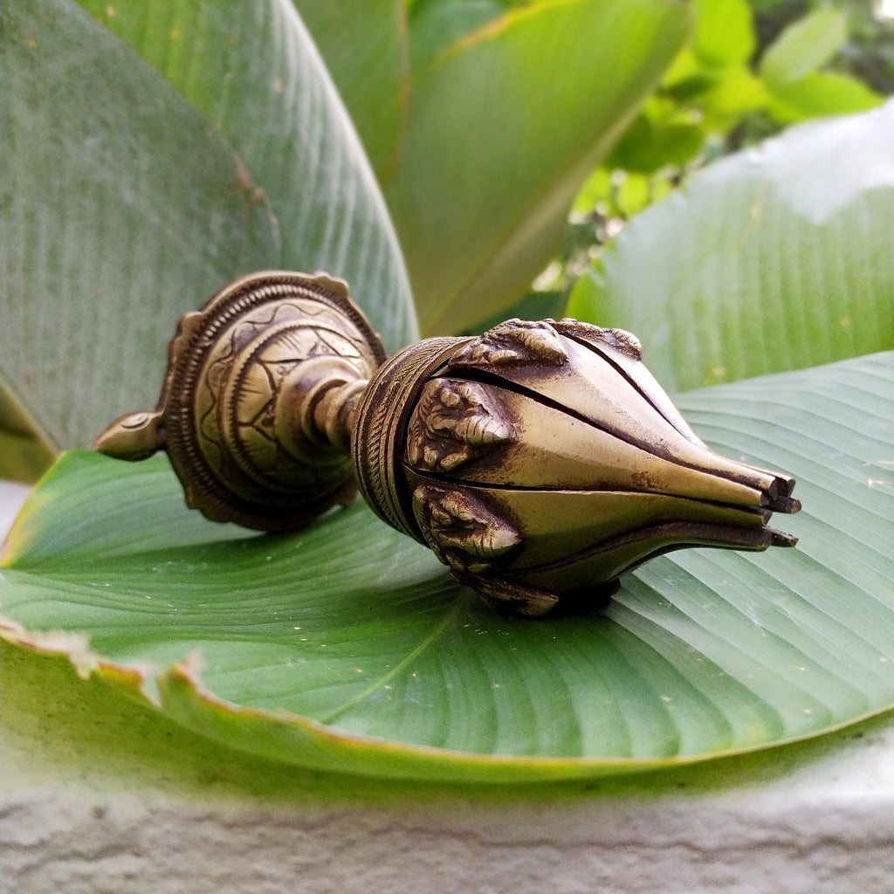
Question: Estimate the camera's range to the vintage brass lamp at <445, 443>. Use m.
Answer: The camera is 0.264 m from the vintage brass lamp at <445, 443>.

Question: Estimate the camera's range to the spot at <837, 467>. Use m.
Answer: The camera is 0.318 m from the spot at <837, 467>.

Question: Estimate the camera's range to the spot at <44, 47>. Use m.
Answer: The camera is 0.353 m from the spot at <44, 47>.

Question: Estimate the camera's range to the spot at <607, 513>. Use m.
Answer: The camera is 0.253 m from the spot at <607, 513>.

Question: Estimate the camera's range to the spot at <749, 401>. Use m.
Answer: The camera is 0.347 m from the spot at <749, 401>.

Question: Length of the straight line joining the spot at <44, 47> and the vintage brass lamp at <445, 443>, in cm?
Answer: ~16.9 cm

